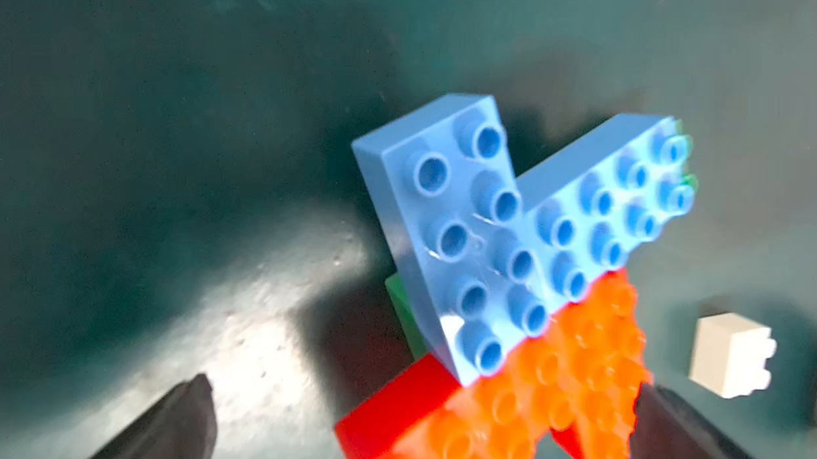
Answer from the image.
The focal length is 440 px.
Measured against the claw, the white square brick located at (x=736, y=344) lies right.
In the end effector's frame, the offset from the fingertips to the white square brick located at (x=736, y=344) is 155 mm right, 86 mm down and 97 mm forward.
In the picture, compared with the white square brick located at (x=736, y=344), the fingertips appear lower.
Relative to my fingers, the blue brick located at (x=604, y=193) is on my right.
